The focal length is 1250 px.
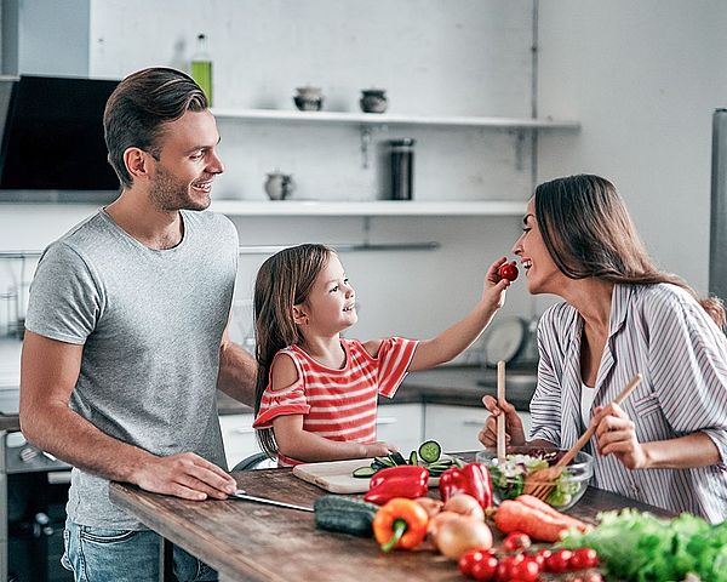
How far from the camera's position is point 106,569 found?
275 cm

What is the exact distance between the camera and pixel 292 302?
2.98m

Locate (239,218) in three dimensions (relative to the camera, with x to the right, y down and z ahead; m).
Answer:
(-0.49, -0.29, 4.97)

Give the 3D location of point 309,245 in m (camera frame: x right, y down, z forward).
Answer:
(-0.13, -0.11, 3.05)

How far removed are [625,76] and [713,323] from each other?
2.51 meters

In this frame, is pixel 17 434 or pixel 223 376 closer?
pixel 223 376

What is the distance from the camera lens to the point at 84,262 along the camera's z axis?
8.66 ft

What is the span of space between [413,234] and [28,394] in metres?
2.92

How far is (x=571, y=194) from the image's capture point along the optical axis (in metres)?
2.68

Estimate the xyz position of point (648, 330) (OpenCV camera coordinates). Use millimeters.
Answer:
(598, 83, 2625)

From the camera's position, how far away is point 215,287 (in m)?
2.87

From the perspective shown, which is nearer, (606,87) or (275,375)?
(275,375)

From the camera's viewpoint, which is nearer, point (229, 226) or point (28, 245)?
point (229, 226)

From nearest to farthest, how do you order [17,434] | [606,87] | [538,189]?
[538,189]
[17,434]
[606,87]

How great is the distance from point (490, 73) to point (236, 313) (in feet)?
5.07

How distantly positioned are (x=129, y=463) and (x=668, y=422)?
1119 mm

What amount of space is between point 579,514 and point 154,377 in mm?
968

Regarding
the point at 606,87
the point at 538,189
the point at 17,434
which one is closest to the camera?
the point at 538,189

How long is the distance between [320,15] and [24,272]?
5.13ft

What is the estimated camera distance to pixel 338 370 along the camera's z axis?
2959 millimetres

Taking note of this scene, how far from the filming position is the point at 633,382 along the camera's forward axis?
2.26 meters

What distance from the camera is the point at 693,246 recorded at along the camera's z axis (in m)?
4.62

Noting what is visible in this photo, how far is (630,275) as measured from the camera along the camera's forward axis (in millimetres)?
2674
